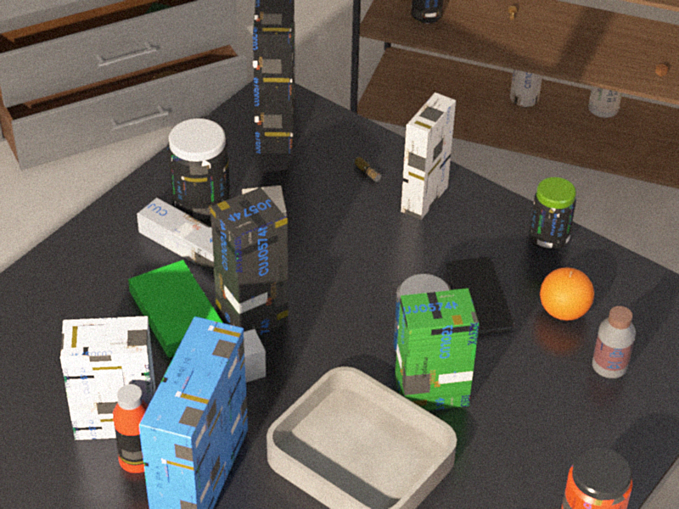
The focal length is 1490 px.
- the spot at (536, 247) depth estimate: 2.20 metres
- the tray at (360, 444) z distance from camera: 1.93 metres
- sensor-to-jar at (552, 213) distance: 2.14 metres
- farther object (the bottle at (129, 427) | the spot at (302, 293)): the spot at (302, 293)
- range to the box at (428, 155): 2.15 metres
